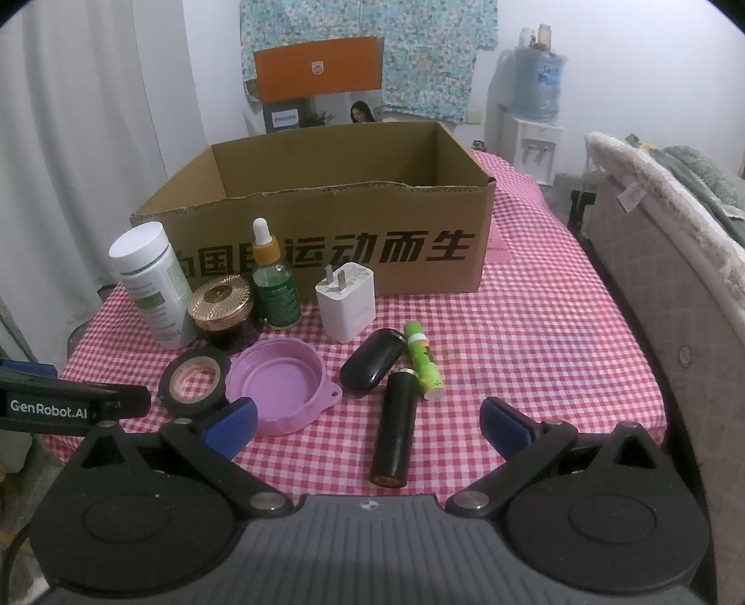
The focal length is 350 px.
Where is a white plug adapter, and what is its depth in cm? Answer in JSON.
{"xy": [347, 306], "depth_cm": 24.9}
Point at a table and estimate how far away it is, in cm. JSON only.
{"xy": [535, 335], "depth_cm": 26.5}
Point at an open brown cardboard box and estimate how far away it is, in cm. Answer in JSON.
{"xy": [353, 232], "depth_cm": 25.9}
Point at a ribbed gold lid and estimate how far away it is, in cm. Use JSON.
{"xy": [221, 303], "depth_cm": 25.1}
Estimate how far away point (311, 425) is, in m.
0.220
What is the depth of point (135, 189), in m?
1.101
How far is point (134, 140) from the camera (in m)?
1.027
